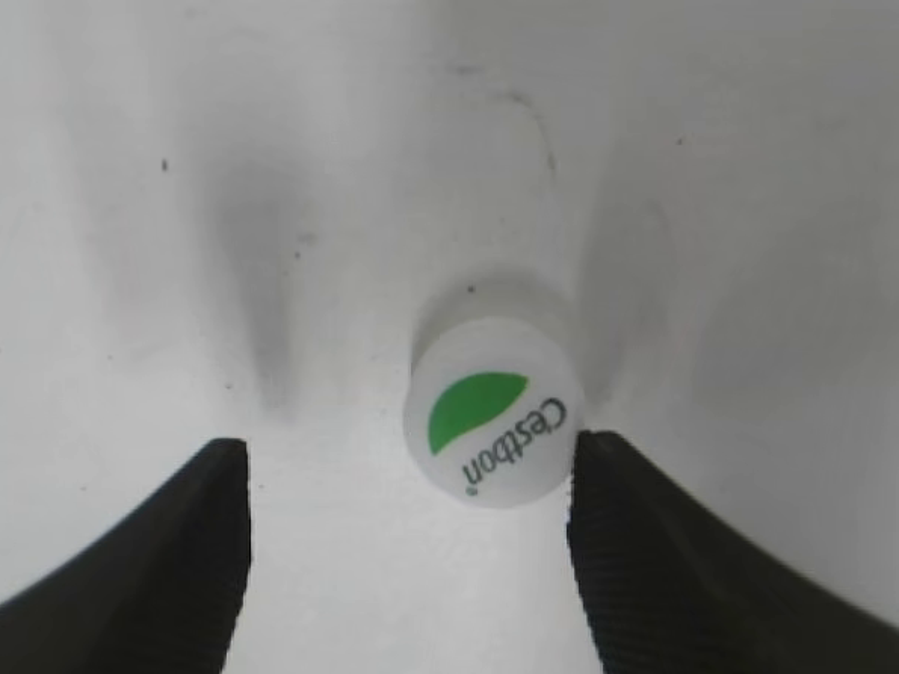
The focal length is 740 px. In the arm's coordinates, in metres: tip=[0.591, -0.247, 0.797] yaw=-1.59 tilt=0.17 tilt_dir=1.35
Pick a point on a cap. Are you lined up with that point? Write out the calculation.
Cap: pixel (494, 410)
Spot straight below the gripper: (415, 477)
Gap right in the image ≈ 0.013 m
Gap up in the image ≈ 0.014 m
Image right, in the arm's axes = (cos(yaw), sin(yaw)) = (cos(-1.59), sin(-1.59)) = (-0.019, -1.000)
Image up, in the arm's axes = (-sin(yaw), cos(yaw)) = (1.000, -0.019)
Move = gap right · image right + gap up · image up = 0.013 · (-0.019, -1.000) + 0.014 · (1.000, -0.019) = (0.014, -0.013) m
New position = tip + move = (0.591, -0.247) + (0.014, -0.013) = (0.605, -0.260) m
Length of the move = √(0.014² + (-0.013)²) = 0.019 m
Lined up (within 0.02 m)? 0.019 < 0.02, so yes
